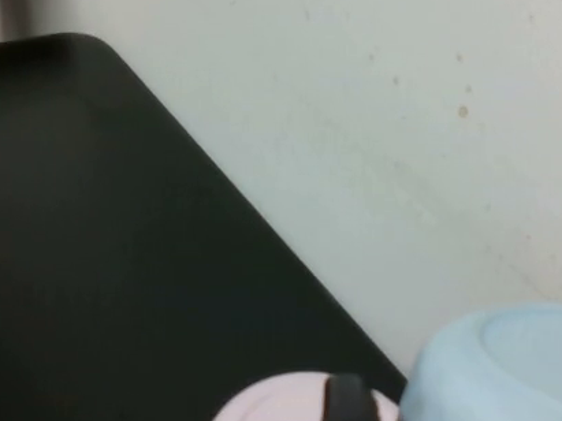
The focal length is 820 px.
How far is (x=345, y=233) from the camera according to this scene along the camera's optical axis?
0.38 meters

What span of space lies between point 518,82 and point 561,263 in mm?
61

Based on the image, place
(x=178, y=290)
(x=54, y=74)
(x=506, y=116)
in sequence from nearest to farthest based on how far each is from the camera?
(x=506, y=116) → (x=178, y=290) → (x=54, y=74)

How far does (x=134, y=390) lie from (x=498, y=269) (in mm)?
153

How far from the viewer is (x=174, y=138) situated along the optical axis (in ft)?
1.61

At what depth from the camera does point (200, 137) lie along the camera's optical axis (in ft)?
1.59

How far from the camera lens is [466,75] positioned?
11.49 inches

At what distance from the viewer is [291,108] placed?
15.45 inches

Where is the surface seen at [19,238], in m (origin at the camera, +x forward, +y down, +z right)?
(0.404, 0.014, -0.128)

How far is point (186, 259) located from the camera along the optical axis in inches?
16.03

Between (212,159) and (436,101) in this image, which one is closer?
(436,101)

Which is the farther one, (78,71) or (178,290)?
(78,71)

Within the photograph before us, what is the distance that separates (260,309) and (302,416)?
0.16 metres

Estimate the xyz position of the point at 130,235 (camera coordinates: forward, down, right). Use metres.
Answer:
(0.417, 0.013, -0.076)

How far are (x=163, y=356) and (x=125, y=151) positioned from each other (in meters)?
0.16

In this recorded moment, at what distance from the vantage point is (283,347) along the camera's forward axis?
0.37 m

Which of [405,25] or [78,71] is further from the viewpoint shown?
[78,71]

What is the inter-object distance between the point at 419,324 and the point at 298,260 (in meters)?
0.09

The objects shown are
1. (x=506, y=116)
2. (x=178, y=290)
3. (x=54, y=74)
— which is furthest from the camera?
(x=54, y=74)

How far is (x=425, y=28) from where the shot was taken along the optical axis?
30.3 cm

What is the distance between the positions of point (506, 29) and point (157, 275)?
7.99 inches

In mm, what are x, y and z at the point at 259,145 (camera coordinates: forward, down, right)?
(426, -34, -11)

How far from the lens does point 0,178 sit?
1.447ft
